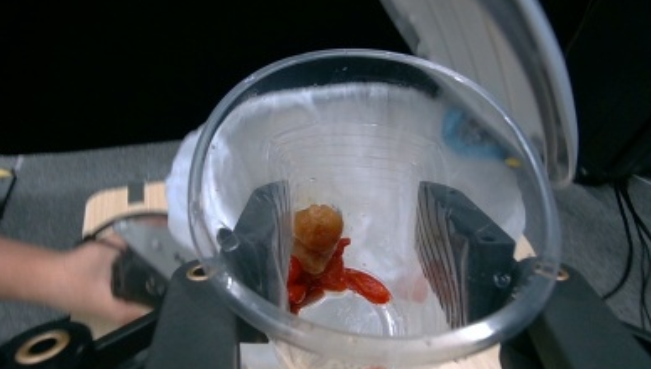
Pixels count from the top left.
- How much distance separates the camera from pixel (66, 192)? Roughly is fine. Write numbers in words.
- One hundred twenty-six centimetres
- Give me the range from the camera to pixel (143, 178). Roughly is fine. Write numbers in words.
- One hundred thirty-three centimetres
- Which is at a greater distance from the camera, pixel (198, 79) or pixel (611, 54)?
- Pixel (611, 54)
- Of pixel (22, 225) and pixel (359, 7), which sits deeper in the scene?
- Pixel (22, 225)
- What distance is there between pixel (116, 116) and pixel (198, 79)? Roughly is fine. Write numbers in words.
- Thirty centimetres
